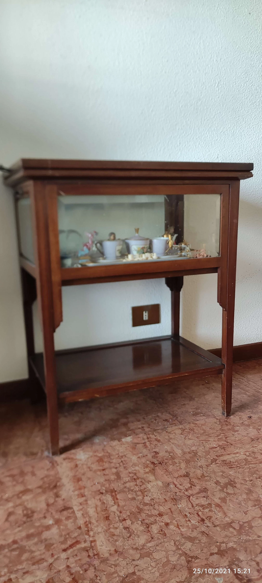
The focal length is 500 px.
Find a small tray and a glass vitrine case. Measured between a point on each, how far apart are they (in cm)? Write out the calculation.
Small tray: at (125, 261), depth ≈ 139.3 cm
Glass vitrine case: at (124, 248), depth ≈ 142.4 cm
Gap in the image plane ≈ 4.0 cm
Depth gap = 142.4 - 139.3 = 3.1 cm
Total distance = √(gap in the image plane² + depth gap²) = √(4.0² + 3.1²) = 5.1 cm
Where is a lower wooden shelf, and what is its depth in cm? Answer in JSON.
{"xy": [125, 366], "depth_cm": 159.3}
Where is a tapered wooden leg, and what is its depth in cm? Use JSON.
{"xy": [45, 308], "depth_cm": 131.2}
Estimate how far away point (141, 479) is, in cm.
130.4
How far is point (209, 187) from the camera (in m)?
1.428
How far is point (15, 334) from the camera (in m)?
1.682
